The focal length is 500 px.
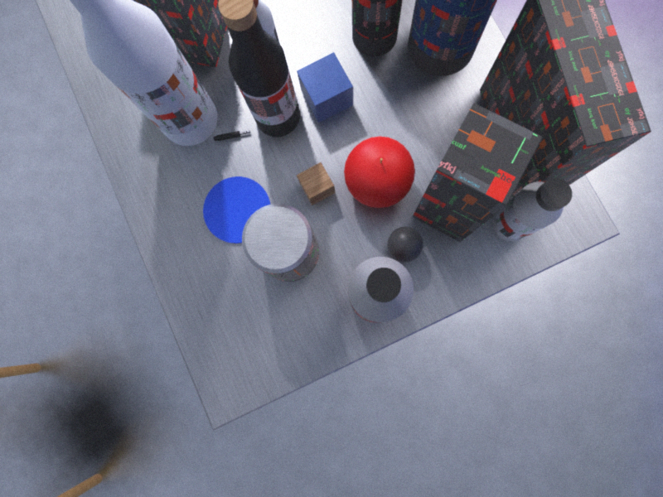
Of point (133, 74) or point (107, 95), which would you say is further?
point (107, 95)

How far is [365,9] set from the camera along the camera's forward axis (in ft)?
1.860

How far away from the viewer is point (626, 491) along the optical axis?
54.30 inches

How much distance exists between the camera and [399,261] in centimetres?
59.9

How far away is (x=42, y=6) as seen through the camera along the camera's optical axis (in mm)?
696

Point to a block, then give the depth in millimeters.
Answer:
[326,87], 602 millimeters

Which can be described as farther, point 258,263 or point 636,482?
point 636,482

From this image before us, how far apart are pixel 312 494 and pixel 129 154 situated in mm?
1141

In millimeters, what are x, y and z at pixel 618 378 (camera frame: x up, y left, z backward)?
(-373, -820, -1425)

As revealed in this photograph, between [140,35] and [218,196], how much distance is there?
0.227 metres

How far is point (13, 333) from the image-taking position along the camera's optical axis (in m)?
1.531

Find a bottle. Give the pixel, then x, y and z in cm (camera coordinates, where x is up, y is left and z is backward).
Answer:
(532,209), at (4.0, -20.4, -50.6)

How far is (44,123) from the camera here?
1631 mm

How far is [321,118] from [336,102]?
0.032 meters

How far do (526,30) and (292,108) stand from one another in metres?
0.268

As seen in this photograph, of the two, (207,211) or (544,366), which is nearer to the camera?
(207,211)

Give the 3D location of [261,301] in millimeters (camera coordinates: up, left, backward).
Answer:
(-66, 87, -619)

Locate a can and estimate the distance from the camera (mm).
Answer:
(280, 243), 517 mm

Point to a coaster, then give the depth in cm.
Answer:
[233,207], 63.5 cm

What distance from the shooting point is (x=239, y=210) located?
0.634 m

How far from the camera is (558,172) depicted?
502mm
